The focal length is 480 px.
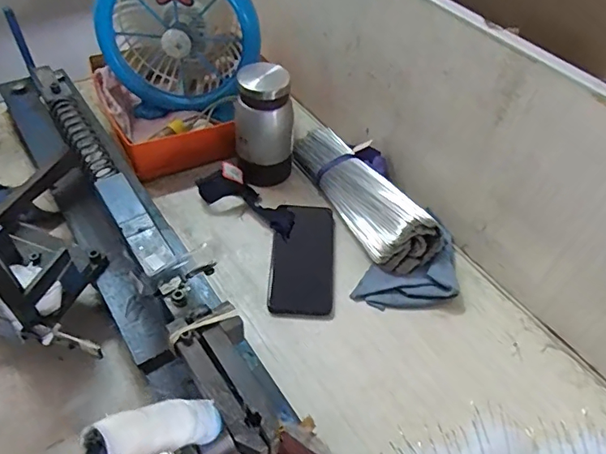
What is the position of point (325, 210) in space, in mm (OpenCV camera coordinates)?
(31, -23, 659)

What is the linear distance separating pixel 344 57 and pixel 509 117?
267 mm

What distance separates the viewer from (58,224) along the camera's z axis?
0.62 metres

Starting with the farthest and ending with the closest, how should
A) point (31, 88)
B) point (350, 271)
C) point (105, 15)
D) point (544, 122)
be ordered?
point (31, 88)
point (105, 15)
point (350, 271)
point (544, 122)

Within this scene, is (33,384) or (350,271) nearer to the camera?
(33,384)

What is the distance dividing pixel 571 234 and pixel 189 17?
59.3 centimetres

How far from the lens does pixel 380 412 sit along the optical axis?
0.49 metres

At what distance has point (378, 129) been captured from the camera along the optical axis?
0.69m

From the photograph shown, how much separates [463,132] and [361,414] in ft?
1.12

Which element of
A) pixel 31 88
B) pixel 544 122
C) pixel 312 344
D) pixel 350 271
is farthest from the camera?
pixel 31 88

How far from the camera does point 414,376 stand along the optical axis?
523 millimetres

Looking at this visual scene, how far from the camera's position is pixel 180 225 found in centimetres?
64.6

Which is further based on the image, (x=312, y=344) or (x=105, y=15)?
(x=105, y=15)

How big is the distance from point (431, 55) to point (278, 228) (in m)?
0.28

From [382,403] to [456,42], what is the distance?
396 millimetres

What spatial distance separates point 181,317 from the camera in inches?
14.38

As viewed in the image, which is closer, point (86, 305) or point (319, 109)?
point (86, 305)

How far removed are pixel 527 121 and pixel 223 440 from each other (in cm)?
41.9

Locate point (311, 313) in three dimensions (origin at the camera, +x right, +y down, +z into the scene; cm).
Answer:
(0.9, 10.2, 56.2)

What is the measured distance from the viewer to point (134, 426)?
23.3 cm

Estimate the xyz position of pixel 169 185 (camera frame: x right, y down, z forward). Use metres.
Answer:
(-0.194, -0.061, 0.696)

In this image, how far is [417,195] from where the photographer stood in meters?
0.69

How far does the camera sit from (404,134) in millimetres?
652
